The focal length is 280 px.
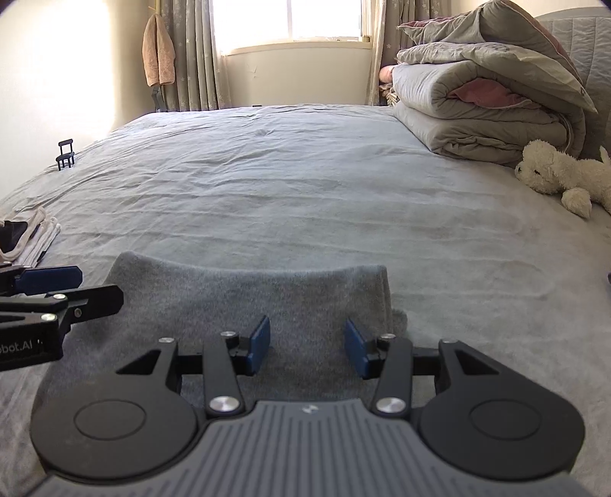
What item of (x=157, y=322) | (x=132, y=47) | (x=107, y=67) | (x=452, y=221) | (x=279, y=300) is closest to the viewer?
(x=157, y=322)

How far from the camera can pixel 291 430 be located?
49 mm

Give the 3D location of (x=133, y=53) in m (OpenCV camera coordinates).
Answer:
(-1.532, -1.752, 1.663)

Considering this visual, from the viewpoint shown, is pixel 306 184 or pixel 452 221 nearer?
pixel 452 221

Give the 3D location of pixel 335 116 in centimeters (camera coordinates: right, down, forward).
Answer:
(10.4, -52.2, 99.1)

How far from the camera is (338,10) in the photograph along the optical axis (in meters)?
1.796

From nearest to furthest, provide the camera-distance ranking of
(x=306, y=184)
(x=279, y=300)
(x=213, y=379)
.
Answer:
(x=213, y=379) < (x=279, y=300) < (x=306, y=184)

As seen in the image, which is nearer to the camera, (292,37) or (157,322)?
(157,322)

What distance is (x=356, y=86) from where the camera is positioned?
206.9 cm

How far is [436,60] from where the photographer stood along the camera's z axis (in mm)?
635

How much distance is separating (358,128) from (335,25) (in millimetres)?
1943

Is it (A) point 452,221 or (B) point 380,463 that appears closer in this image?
(B) point 380,463

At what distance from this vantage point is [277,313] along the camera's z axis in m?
0.181

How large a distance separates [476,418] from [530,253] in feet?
1.120

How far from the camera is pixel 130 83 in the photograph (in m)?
1.773

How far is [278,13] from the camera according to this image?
5.968ft

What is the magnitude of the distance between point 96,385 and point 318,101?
2528mm

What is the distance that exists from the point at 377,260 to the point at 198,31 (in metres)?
2.624

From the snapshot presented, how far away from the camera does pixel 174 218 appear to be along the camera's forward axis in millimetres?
359

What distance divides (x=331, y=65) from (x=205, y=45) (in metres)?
1.113

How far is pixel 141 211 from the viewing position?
1.255 ft

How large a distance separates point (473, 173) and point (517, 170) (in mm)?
130

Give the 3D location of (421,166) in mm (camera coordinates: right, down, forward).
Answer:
(223, -173, 512)
